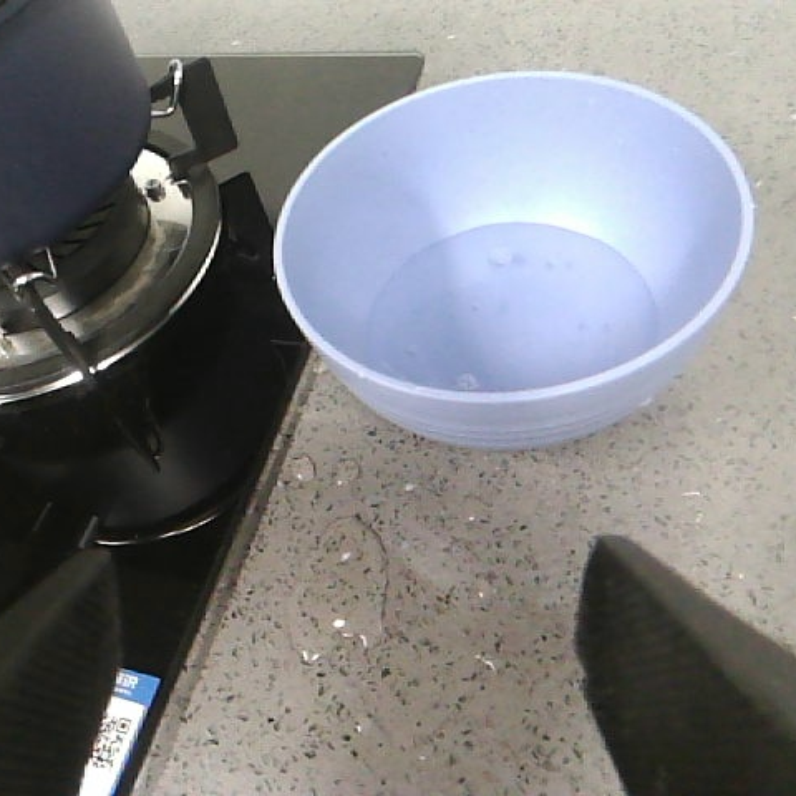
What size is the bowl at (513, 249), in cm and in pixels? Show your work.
Actual size: about 14.0 cm
Opposite edges: (276, 260), (747, 260)
Size in pixels = 747 - 276 = 471 px
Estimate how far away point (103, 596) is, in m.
0.105
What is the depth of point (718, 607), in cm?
9.1
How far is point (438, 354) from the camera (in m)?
0.311
